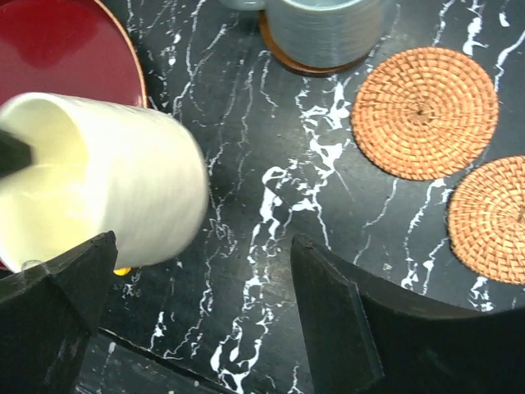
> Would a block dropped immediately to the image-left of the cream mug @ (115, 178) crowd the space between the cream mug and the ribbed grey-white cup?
No.
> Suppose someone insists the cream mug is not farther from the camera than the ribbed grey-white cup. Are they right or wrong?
Right.
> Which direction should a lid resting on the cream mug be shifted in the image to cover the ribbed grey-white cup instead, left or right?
Right.
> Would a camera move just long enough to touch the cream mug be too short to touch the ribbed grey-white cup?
Yes.
